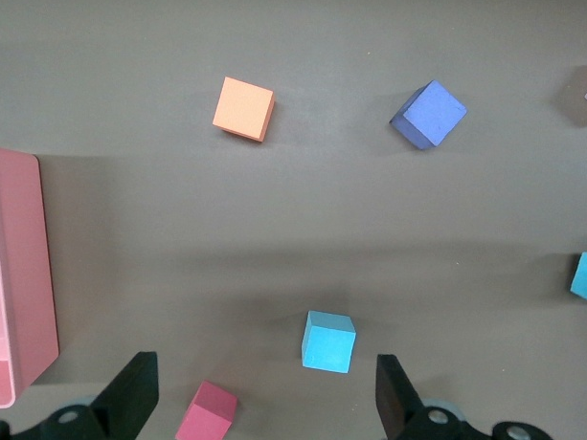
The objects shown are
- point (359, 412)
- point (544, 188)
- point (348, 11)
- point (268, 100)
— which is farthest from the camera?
point (359, 412)

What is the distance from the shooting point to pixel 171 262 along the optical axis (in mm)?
529

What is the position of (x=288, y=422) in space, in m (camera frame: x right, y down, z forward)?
(-0.007, 0.311, 0.564)

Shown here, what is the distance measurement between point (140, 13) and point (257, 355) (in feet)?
1.642

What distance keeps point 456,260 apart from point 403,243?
83mm

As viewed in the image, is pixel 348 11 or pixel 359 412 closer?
pixel 348 11

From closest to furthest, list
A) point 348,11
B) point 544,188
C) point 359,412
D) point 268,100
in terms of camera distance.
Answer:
point 268,100 < point 348,11 < point 544,188 < point 359,412

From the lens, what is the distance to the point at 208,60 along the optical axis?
0.496 m

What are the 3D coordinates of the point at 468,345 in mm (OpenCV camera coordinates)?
(264, 190, 555)

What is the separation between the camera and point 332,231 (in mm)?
528

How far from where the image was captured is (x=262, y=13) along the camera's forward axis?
1.609ft

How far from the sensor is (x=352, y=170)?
518 mm

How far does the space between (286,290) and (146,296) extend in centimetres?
20.3

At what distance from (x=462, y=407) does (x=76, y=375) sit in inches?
23.22

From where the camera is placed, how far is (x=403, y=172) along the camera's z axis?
52.0 cm

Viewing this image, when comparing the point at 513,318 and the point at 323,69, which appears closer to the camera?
the point at 323,69

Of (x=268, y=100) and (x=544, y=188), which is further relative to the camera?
(x=544, y=188)

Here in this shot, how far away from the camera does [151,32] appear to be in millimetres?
490

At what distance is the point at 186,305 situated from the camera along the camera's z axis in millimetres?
537

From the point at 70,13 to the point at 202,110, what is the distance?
0.210 meters

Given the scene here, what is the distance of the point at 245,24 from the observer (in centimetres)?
49.1

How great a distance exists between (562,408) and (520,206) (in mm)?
329

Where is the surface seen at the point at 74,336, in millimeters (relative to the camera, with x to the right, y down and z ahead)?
(-323, 171, 540)
